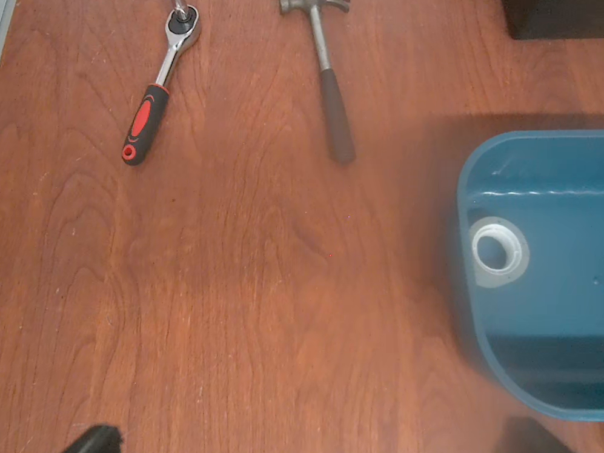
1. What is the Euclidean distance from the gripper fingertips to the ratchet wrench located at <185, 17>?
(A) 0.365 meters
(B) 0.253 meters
(A)
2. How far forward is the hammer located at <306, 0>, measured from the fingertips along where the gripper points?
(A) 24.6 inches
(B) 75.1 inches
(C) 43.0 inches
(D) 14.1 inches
(D)
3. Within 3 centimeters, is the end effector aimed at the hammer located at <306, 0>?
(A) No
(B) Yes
(A)
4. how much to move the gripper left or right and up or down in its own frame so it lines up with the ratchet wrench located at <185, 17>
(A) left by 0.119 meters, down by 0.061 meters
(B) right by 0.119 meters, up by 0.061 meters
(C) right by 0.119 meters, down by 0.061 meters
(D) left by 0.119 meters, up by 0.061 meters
(D)
